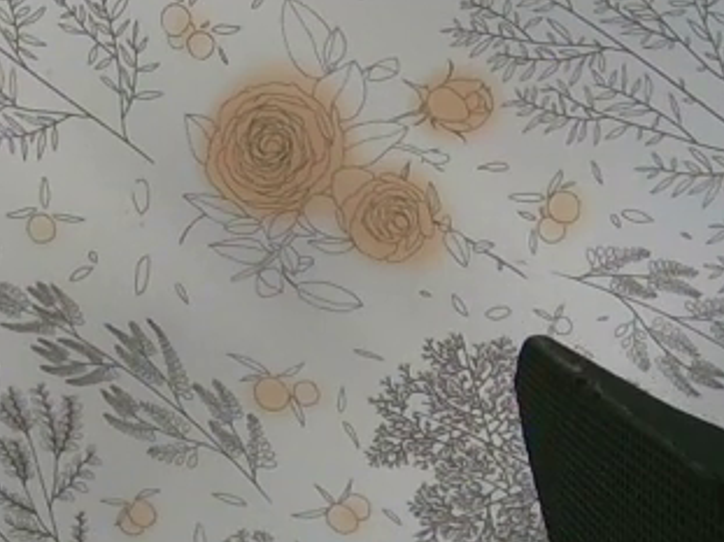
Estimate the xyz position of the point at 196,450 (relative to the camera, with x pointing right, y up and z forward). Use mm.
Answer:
(-54, -58, 295)

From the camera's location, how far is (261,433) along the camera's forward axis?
11.59 inches

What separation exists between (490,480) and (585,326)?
58mm

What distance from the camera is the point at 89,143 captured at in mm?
274

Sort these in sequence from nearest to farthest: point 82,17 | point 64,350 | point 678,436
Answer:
point 678,436 < point 82,17 < point 64,350

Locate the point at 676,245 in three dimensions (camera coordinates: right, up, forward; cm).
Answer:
(9.4, 0.8, 28.7)

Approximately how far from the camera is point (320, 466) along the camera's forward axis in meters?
0.297

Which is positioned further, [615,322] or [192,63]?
[615,322]

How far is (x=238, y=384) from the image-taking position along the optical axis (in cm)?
29.1

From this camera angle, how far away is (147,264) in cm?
28.2

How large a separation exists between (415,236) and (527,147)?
4.2 centimetres

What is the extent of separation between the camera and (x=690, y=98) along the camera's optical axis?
27.9 cm

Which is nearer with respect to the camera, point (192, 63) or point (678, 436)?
point (678, 436)

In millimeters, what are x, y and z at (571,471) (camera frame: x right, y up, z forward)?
(28, -27, 128)

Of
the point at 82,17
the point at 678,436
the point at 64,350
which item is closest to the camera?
the point at 678,436

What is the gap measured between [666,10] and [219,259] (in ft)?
0.496

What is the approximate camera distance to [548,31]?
0.273 meters

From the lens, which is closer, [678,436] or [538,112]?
[678,436]

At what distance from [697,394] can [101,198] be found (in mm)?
195

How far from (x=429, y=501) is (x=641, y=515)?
0.660 ft

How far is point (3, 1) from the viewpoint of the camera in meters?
0.264

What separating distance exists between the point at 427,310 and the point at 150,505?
0.111 meters

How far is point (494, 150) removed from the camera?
27.9cm
